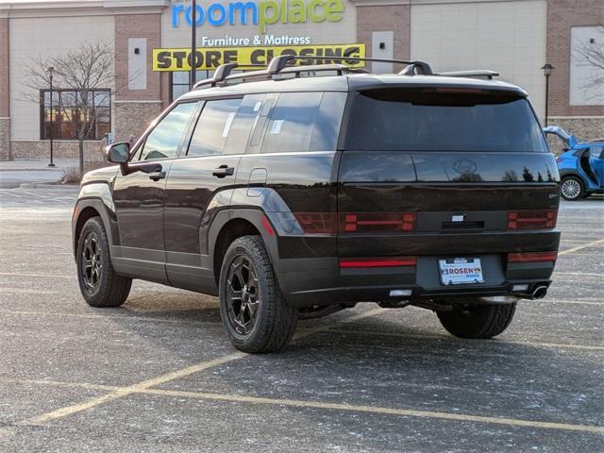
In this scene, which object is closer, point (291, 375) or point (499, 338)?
point (291, 375)

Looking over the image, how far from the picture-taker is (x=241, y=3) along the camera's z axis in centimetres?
5434

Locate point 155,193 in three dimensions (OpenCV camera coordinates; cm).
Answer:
(-118, -26, 807)

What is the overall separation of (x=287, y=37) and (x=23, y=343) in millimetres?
47438

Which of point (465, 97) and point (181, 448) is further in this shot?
point (465, 97)

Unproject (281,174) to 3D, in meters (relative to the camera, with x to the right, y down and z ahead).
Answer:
(-0.13, -0.35, 6.60)

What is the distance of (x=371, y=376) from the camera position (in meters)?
6.25

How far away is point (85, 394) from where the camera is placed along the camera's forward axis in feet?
18.8

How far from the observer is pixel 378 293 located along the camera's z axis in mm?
6320

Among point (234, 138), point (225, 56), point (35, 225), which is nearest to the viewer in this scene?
point (234, 138)

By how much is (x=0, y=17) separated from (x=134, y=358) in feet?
188

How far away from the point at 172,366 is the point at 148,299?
3.25m

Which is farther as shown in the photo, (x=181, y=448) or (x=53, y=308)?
(x=53, y=308)

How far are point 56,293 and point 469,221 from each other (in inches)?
195

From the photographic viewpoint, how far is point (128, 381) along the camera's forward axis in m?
6.07

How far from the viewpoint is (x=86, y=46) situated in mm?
57562

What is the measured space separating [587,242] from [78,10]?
47380 mm

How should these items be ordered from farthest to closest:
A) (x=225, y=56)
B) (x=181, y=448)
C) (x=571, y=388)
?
(x=225, y=56), (x=571, y=388), (x=181, y=448)

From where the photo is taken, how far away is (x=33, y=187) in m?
35.1

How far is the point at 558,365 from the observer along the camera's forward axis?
6.61 metres

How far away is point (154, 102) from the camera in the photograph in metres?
56.5

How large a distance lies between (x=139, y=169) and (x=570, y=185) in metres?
21.4

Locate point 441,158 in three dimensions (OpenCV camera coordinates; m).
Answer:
(0.90, -0.44, 6.50)
